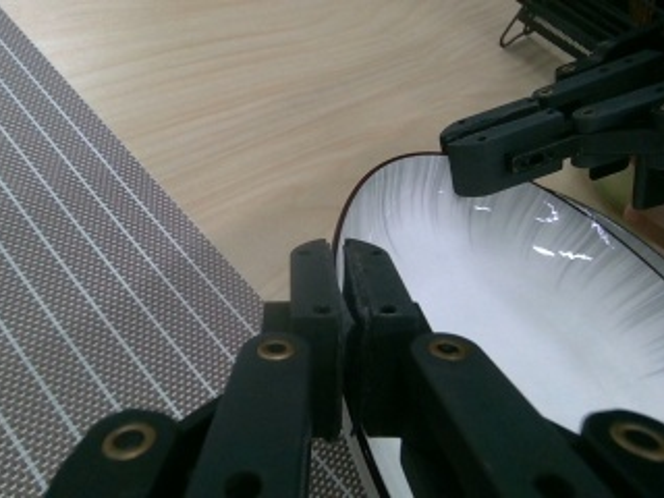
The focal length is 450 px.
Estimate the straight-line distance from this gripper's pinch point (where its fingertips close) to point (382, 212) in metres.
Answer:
0.07

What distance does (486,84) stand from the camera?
0.36m

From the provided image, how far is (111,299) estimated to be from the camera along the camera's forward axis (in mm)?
151

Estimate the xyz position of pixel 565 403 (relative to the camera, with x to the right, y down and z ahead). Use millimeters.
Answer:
(92, 61, 186)

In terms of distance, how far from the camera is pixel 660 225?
0.21 meters

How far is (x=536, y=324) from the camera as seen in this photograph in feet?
0.66

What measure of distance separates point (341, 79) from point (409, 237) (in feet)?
0.49

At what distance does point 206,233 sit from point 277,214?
3.5cm

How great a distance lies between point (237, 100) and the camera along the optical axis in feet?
0.79

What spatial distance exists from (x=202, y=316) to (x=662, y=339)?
182 mm

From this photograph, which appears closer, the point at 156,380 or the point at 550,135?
the point at 156,380

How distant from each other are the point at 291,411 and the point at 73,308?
0.390 feet

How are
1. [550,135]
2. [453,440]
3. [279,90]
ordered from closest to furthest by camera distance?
1. [453,440]
2. [550,135]
3. [279,90]

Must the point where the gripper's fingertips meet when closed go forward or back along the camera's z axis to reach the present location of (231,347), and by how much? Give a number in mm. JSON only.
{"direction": "forward", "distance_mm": 44}

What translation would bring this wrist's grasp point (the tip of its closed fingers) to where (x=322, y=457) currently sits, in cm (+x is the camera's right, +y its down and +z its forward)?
(-0.3, 6.1, 3.4)

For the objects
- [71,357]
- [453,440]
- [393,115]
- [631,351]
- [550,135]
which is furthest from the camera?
[393,115]

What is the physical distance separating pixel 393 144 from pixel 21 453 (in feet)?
0.74

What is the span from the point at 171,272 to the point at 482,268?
131 mm

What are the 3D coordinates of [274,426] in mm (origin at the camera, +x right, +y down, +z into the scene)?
(-7, 22, 55)

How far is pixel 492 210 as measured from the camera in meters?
0.20

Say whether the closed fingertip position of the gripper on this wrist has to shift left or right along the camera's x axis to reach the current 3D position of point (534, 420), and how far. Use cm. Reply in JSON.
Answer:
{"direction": "right", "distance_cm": 2.5}

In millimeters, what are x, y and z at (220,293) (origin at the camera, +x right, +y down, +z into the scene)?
(-43, 17, 169)

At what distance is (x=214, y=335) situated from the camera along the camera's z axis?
15.8 cm

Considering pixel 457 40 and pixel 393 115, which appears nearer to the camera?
pixel 393 115

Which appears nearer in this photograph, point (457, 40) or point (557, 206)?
point (557, 206)

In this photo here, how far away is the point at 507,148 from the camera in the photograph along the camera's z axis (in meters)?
0.17

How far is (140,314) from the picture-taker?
15.2 centimetres
